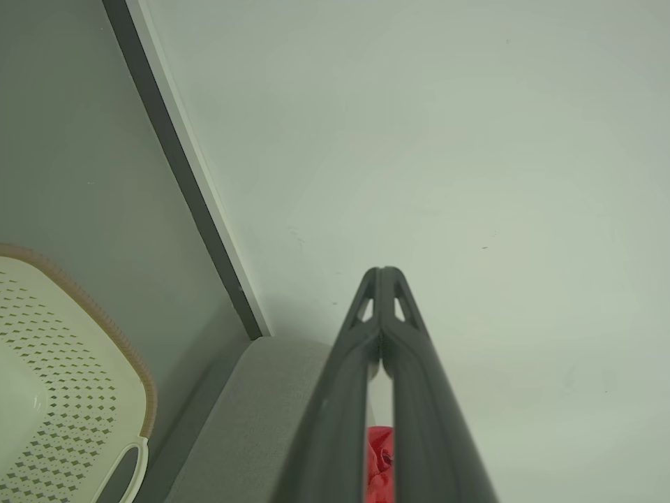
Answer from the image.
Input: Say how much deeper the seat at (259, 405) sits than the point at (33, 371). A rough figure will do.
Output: 8 in
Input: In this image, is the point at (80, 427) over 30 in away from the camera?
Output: Nope
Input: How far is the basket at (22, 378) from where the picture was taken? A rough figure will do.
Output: 17 in
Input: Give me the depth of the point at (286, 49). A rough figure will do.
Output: 21 in
